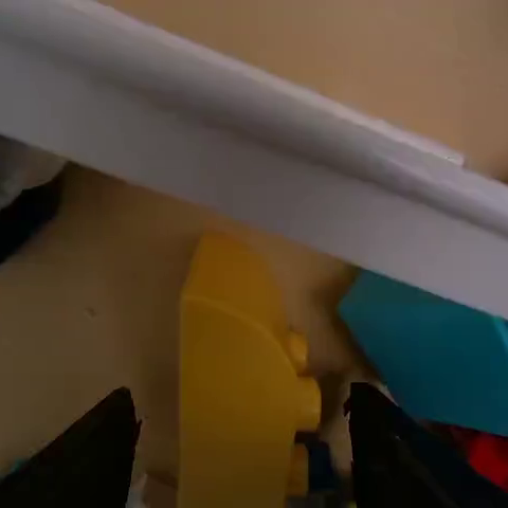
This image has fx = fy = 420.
From the hand camera's perspective, the yellow block at (228, 392) is offset from the gripper centerline by 2.4 centimetres up.
